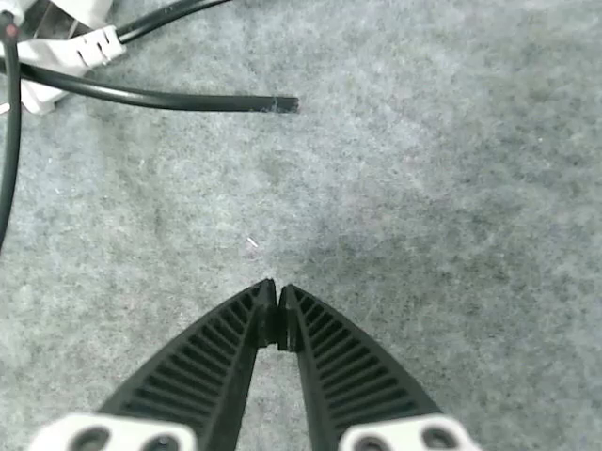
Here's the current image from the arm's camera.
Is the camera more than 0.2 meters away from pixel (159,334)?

No

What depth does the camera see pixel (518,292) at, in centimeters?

Around 13.8 centimeters

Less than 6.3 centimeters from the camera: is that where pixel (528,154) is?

No

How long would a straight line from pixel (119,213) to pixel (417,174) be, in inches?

Around 4.3 inches

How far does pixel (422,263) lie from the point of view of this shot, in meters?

Around 0.143 meters

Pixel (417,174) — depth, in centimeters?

Around 14.6 centimeters

